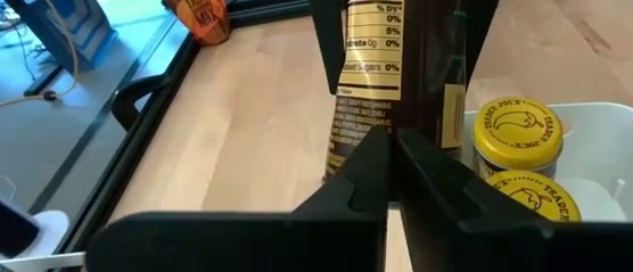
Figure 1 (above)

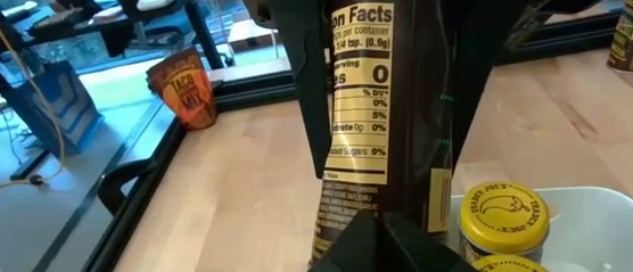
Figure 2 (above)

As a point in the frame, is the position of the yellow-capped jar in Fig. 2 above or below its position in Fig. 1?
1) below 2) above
1
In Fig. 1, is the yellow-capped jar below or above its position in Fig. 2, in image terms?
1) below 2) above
2
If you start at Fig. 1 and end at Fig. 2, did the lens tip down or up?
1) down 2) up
2
